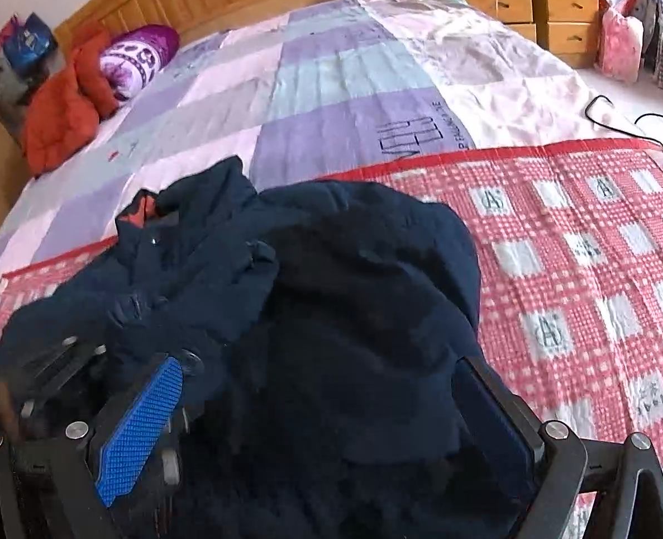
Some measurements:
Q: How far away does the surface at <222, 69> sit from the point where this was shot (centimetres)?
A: 94.6 cm
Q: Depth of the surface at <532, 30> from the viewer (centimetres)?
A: 118.0 cm
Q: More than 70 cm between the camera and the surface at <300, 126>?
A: no
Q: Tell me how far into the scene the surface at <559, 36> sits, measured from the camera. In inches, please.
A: 46.8 in
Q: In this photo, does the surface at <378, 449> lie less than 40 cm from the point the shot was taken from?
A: yes
